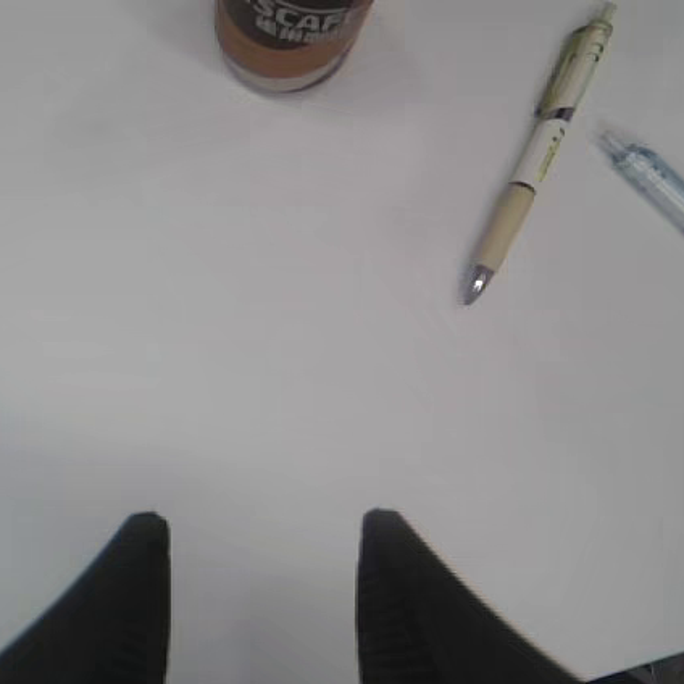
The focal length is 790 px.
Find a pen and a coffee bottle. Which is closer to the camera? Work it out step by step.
Pen: pixel (584, 47), depth ~ 33.9 cm
Coffee bottle: pixel (279, 44), depth ~ 28.6 cm
Depths: 28.6 < 33.9
Closer: coffee bottle
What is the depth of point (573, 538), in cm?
32.7
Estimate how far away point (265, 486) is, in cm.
31.3
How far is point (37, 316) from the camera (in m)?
0.309
